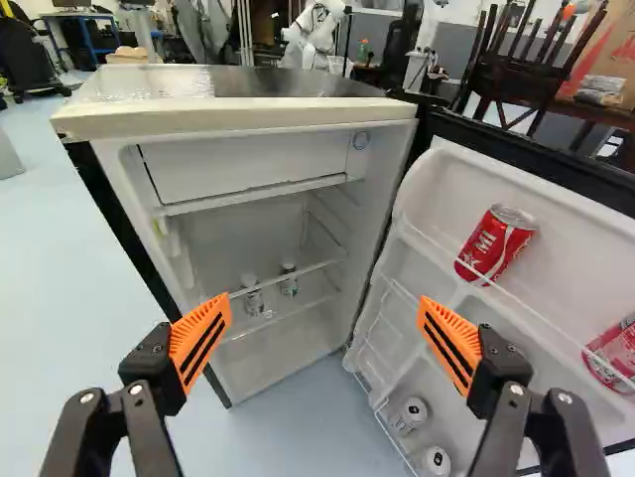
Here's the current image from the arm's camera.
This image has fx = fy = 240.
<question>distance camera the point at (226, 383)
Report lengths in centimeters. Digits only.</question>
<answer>59.9</answer>
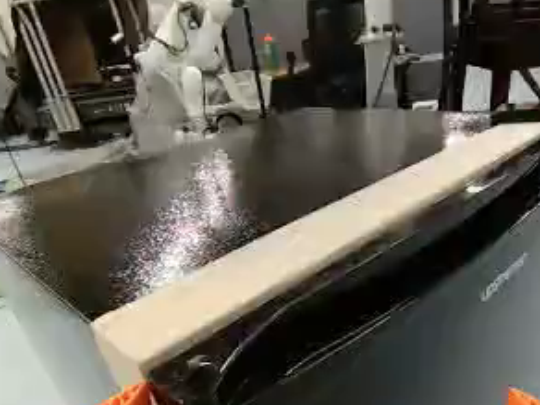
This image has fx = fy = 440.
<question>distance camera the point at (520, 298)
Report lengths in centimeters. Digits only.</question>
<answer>32.6</answer>
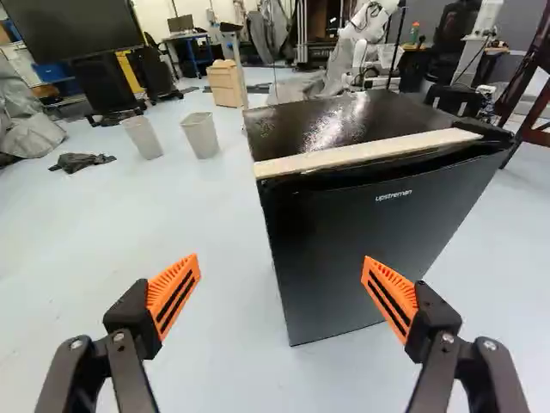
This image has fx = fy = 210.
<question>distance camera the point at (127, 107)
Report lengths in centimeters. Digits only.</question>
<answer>359.0</answer>
